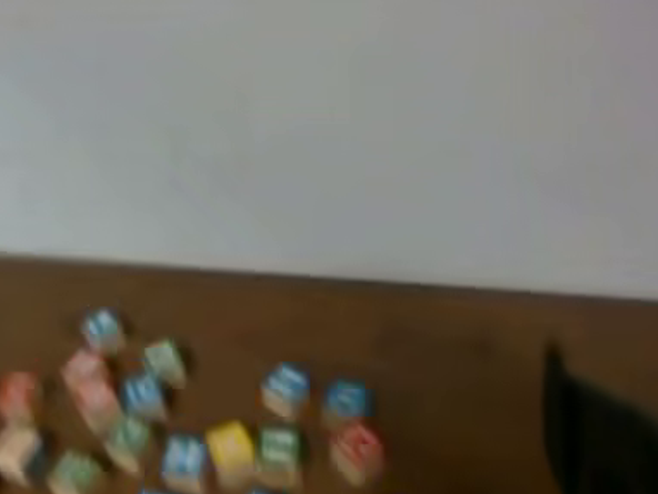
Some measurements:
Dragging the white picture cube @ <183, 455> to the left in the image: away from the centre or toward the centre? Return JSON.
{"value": "away from the centre"}

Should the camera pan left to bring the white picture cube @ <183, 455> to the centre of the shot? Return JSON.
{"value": "yes"}

